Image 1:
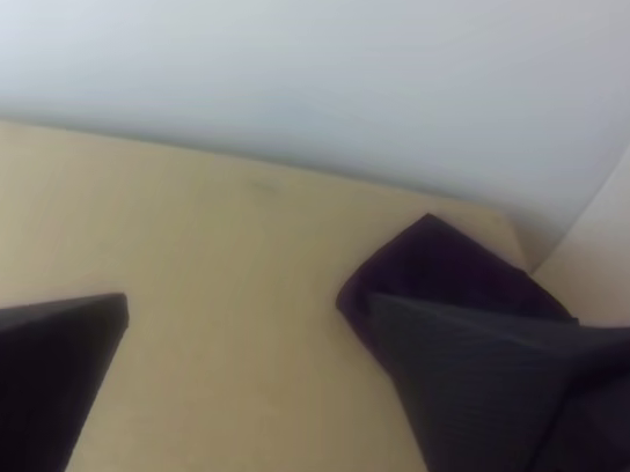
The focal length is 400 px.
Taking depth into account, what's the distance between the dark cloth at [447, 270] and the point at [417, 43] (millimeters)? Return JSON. {"result_mm": 279}
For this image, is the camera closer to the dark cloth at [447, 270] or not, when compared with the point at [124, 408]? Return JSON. {"result": false}
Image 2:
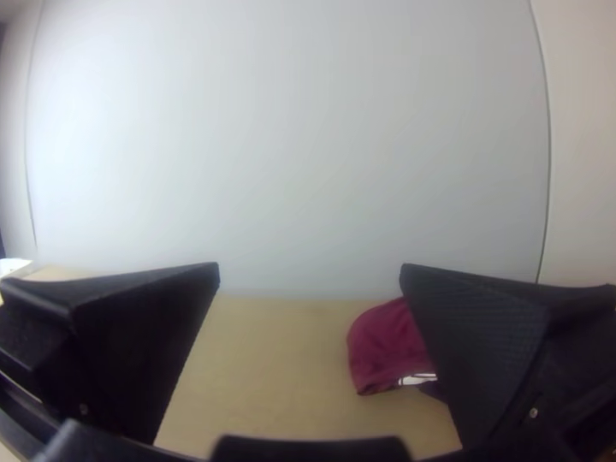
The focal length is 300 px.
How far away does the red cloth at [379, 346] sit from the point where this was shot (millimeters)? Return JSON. {"result_mm": 363}
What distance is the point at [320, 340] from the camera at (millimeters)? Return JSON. {"result_mm": 462}
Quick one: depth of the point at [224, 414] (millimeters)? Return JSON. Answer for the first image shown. {"result_mm": 243}
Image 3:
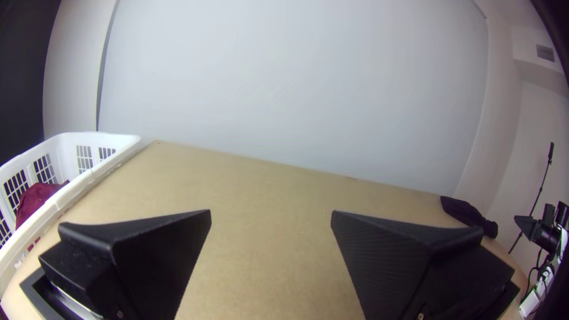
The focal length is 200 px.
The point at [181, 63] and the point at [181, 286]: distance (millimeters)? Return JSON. {"result_mm": 682}
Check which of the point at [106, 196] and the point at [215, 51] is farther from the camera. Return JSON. {"result": "point at [215, 51]"}
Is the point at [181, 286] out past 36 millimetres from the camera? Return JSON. {"result": true}
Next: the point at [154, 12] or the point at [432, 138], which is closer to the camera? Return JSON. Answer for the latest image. {"result": "point at [154, 12]"}
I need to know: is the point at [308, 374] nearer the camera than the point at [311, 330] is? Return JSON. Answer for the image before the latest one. {"result": true}
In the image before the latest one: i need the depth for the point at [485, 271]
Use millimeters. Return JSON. {"result_mm": 657}
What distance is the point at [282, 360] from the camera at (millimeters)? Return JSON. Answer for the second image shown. {"result_mm": 413}
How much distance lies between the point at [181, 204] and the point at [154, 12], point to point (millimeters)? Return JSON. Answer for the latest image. {"result_mm": 691}
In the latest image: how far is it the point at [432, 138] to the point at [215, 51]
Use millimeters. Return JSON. {"result_mm": 953}
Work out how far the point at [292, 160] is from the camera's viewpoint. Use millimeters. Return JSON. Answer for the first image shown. {"result_mm": 564}
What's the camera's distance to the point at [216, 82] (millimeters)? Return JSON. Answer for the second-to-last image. {"result_mm": 628}
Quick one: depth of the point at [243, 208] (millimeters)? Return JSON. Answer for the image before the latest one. {"result_mm": 692}
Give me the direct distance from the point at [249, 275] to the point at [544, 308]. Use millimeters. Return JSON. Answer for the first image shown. {"result_mm": 265}
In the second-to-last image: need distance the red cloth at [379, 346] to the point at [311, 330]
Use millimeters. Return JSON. {"result_mm": 156}
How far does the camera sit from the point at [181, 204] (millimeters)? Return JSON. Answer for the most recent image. {"result_mm": 304}
